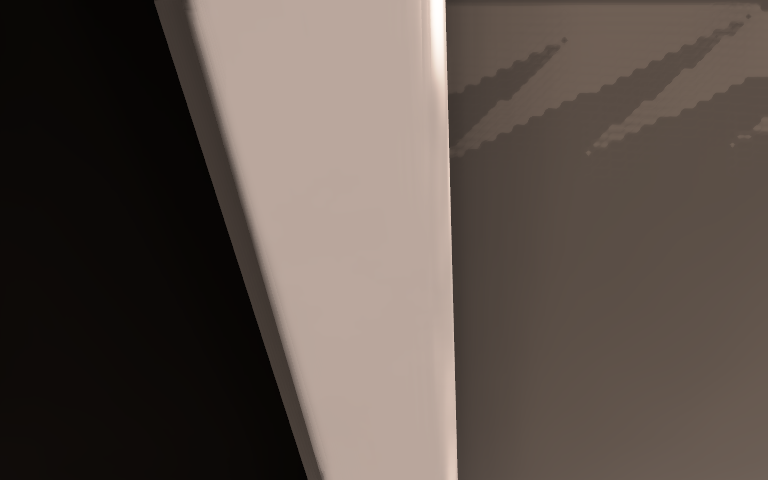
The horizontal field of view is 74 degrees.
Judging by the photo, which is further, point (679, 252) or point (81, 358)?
point (81, 358)

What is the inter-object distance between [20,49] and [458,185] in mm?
143

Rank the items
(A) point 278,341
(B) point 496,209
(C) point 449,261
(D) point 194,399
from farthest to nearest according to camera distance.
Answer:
(D) point 194,399 > (A) point 278,341 > (B) point 496,209 > (C) point 449,261

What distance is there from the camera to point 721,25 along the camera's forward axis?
0.149m

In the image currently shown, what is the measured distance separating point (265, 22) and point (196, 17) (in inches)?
0.60

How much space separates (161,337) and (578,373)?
0.611ft

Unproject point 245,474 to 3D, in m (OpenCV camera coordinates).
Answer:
(-0.076, 0.129, 0.282)

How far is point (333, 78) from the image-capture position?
0.118 meters

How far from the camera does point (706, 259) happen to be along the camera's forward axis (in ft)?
0.644

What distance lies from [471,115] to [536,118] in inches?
0.83

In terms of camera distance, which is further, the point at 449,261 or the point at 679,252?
the point at 679,252

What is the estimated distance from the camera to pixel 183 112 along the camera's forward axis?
6.49 inches

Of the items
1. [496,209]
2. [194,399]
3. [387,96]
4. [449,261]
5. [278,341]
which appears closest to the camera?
[387,96]

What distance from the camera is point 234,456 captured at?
0.893ft

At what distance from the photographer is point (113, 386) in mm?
241

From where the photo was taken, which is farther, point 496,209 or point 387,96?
point 496,209

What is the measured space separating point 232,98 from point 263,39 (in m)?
0.016

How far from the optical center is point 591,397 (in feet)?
0.797

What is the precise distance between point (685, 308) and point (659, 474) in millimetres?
123

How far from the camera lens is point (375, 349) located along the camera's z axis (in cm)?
16.9

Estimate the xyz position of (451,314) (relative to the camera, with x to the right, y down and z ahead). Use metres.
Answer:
(0.022, 0.024, 0.168)

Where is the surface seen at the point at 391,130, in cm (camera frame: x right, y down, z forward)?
(0.2, -2.7, 12.5)

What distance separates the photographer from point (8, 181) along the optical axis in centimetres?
17.9
